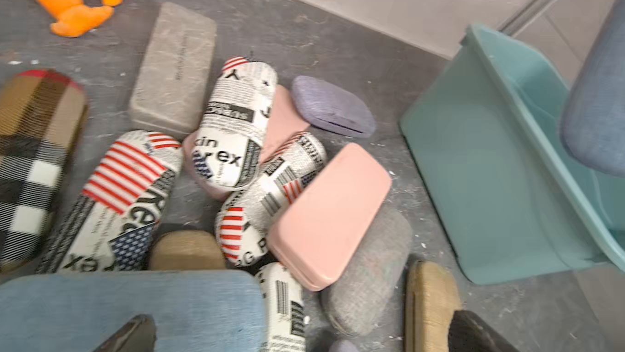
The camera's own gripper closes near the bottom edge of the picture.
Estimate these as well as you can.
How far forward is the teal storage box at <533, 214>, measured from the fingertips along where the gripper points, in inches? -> 8.5 inches
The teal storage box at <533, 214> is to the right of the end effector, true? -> yes
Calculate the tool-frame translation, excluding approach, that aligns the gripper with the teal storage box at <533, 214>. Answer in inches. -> right: 9.9 inches / down: 4.4 inches
